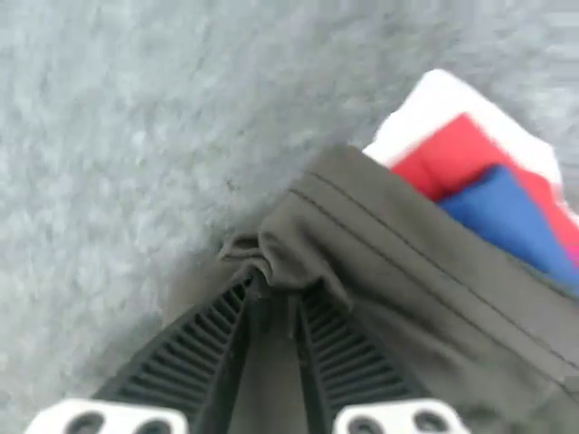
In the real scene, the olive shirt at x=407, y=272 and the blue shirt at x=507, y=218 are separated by thirty-two millimetres, point to point.
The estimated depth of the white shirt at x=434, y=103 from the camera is one hundred thirty-five millimetres.
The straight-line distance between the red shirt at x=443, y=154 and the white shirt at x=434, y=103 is twenty-three millimetres.
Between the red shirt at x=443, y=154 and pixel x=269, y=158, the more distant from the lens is pixel x=269, y=158.
